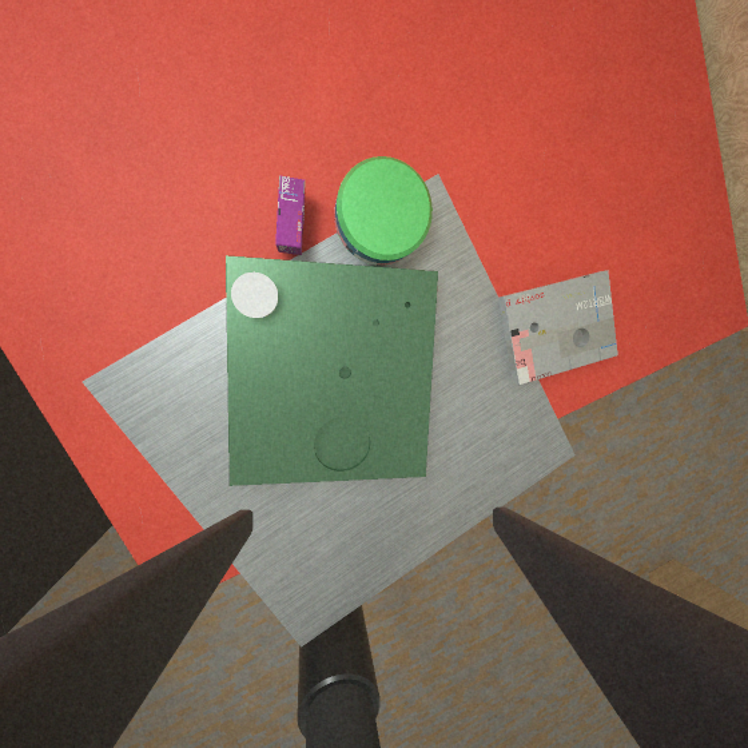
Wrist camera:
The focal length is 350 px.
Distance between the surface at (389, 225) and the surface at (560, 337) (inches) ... 8.6
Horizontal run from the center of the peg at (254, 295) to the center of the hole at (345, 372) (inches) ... 4.0
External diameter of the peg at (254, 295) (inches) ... 1.5
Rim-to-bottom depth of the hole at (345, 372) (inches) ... 0.3
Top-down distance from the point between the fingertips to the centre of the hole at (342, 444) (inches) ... 1.5
